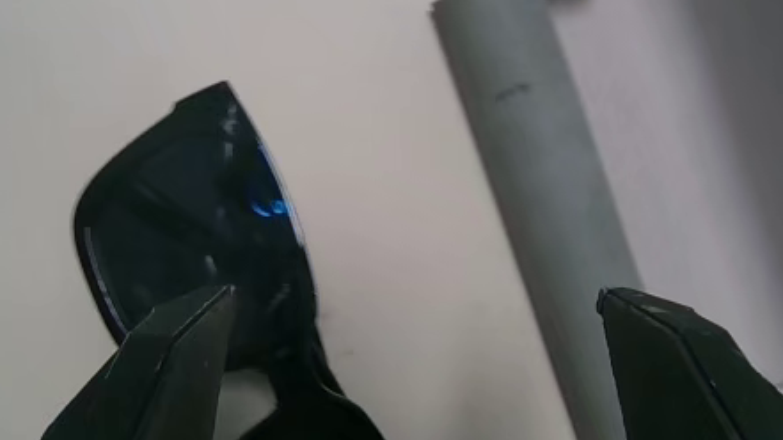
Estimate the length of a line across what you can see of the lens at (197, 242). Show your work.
True size ~ 5.1 cm
Endpoints: (91, 289), (290, 203)
Size in the image = sqrt((290 - 91)**2 + (289 - 203)**2) = 217 px
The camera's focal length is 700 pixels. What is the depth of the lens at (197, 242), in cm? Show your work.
Depth = focal length * true size / size in the image = 700 * 5.1 / 217 = 16.5 cm
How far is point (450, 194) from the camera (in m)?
0.204
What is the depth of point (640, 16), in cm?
22.9
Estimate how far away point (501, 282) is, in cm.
20.7
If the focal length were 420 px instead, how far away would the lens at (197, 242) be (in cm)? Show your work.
Depth = focal length * true size / size in the image = 420 * 5.1 / 217 = 9.9 cm
